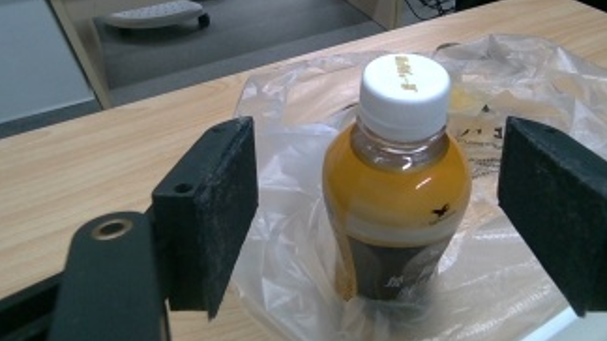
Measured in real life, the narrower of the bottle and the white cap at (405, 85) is the white cap.
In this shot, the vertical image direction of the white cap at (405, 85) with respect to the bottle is up.
